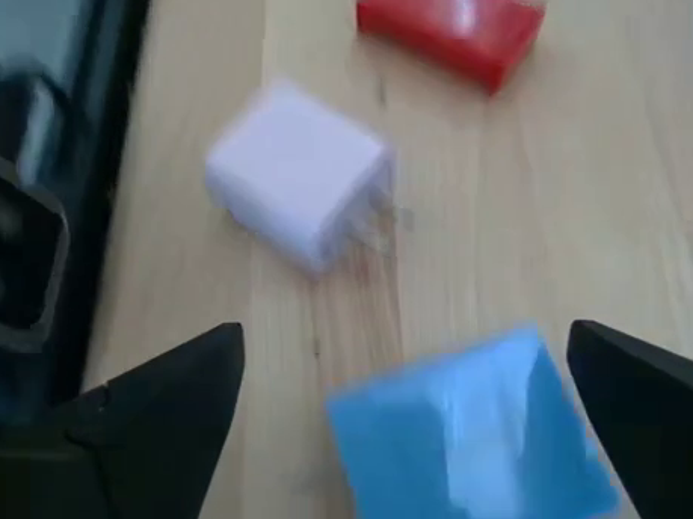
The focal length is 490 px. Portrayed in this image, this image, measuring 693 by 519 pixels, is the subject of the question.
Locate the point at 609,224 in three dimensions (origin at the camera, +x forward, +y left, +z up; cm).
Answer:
(15.2, -8.4, 1.1)

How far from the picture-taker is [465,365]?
11.3cm

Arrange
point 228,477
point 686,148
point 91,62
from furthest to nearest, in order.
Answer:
point 91,62 > point 686,148 > point 228,477

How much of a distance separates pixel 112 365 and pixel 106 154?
2.89 inches

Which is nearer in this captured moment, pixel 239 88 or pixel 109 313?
pixel 109 313

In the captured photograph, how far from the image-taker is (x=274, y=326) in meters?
0.15

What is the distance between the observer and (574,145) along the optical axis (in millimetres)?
163

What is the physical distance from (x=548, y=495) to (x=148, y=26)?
0.21 metres

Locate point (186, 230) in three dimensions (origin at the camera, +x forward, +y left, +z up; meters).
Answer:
(0.160, 0.051, 0.009)

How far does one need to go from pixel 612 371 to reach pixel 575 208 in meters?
0.08

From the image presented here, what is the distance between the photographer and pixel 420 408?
110mm

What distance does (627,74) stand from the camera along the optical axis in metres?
0.17

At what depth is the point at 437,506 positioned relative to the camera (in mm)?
103

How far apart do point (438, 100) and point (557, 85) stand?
0.143ft

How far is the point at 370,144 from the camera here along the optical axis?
0.444 feet

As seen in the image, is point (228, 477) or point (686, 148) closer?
point (228, 477)

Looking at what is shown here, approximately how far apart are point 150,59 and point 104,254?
3.15 inches

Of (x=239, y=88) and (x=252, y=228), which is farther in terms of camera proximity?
(x=239, y=88)

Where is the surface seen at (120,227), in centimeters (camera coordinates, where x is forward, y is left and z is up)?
(16.2, 7.3, 1.1)

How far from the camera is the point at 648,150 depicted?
161mm

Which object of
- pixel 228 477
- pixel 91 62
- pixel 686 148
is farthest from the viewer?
pixel 91 62

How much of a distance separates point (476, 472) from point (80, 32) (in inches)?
8.00

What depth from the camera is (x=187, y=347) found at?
0.299 ft
